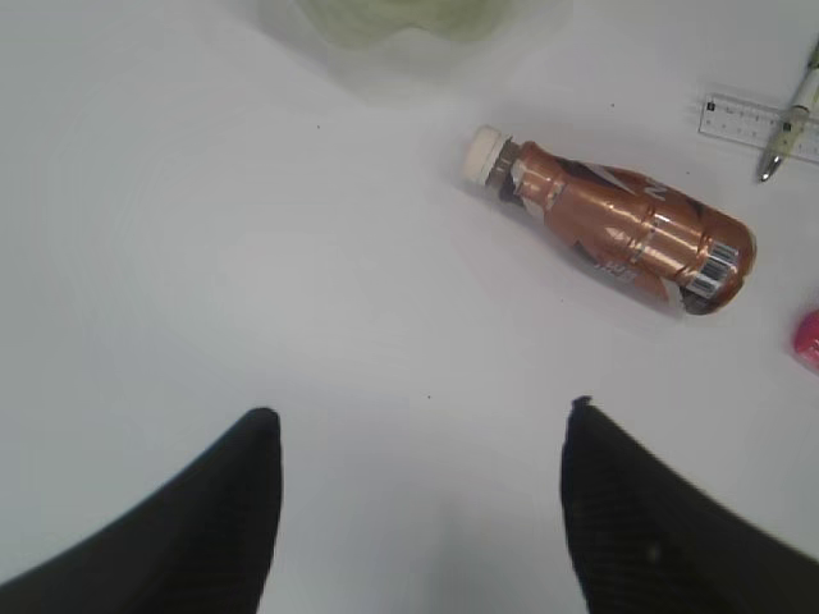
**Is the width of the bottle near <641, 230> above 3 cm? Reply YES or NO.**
YES

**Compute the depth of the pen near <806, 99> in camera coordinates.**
Roughly 40.1 cm from the viewpoint.

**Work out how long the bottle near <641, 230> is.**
Roughly 16.1 cm.

